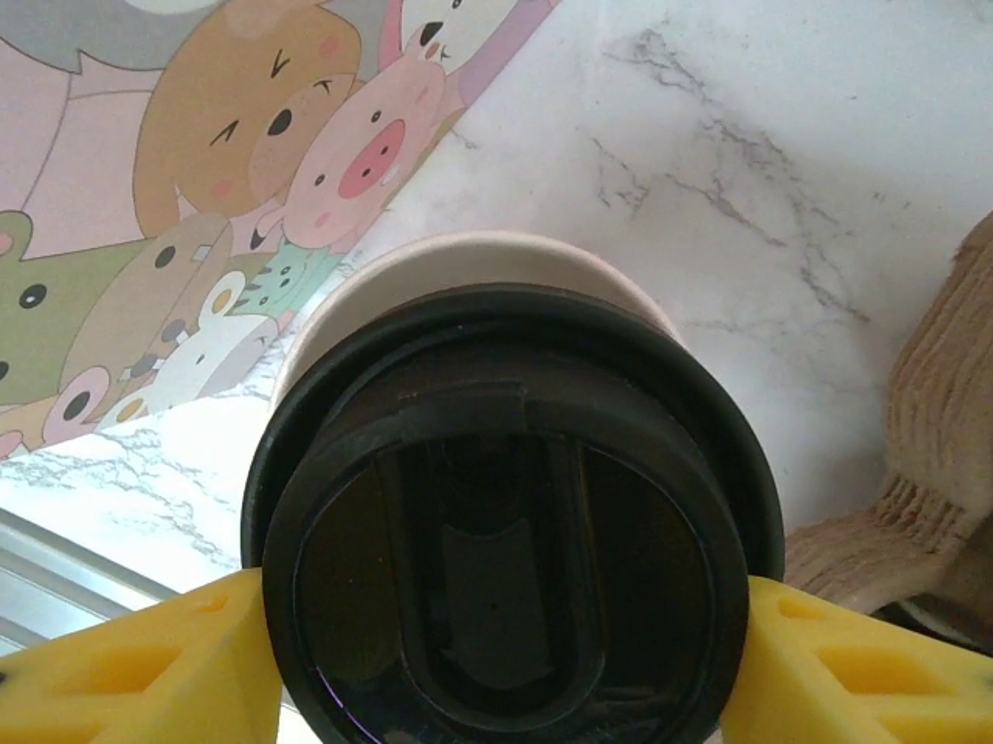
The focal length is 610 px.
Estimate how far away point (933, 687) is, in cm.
6.6
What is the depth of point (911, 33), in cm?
19.7
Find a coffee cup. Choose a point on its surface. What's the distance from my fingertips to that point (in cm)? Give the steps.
Where the fingertips would meet: at (499, 609), depth ~ 9.3 cm
Coffee cup: at (505, 543), depth ~ 8.3 cm
Forward = object depth - fingertip depth = 8.3 - 9.3 = -1.0 cm
Right of the fingertips ~ 0.1 cm
Down from the fingertips ~ -1.3 cm
Distance = sqrt(forward**2 + right**2 + down**2) = sqrt((-1.0)**2 + 0.1**2 + (-1.3)**2) = 1.6 cm
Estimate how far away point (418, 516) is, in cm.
8.3
